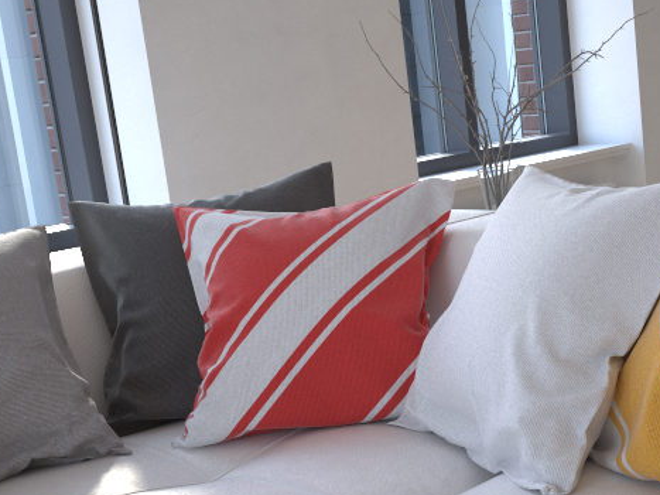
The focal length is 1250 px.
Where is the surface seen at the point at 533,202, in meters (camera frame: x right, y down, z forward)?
(0.32, -0.07, 1.94)

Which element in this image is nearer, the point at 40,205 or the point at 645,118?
the point at 40,205

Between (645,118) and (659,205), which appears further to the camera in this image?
(645,118)

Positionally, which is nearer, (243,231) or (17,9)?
(243,231)

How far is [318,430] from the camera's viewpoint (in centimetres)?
215

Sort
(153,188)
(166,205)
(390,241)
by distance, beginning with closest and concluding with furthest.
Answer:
(390,241)
(166,205)
(153,188)

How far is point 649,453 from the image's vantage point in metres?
1.60

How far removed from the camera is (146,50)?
143 inches

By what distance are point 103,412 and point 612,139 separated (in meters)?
3.37

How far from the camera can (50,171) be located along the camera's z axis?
396 centimetres

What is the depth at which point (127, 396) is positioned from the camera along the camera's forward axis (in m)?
2.33

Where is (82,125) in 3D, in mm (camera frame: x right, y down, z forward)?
(-741, -364, 3893)

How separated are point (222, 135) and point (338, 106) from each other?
0.46 m

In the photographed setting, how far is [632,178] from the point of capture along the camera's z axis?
5.23 metres

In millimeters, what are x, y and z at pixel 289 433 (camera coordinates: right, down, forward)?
(-71, 323, 2174)

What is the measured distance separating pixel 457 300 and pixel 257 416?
42cm

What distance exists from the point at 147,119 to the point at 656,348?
2327 mm

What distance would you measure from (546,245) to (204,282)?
75cm

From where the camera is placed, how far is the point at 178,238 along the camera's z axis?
95.2 inches

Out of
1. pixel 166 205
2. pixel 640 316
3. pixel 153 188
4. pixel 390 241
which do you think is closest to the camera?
pixel 640 316

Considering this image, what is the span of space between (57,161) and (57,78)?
0.25 m

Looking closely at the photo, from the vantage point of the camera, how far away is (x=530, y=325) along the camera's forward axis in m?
1.76

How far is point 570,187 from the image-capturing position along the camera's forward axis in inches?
79.9
